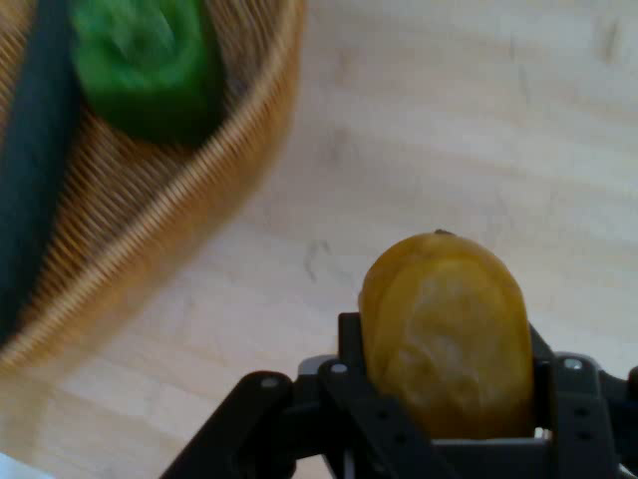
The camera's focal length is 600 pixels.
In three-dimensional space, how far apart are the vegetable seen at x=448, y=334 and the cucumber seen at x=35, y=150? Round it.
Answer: 25 cm.
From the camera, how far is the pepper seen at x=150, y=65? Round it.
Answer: 29 cm.
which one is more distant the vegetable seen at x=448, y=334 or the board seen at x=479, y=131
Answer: The board.
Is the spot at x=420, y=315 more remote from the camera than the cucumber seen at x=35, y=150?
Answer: No.
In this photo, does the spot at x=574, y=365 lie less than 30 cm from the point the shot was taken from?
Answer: Yes.
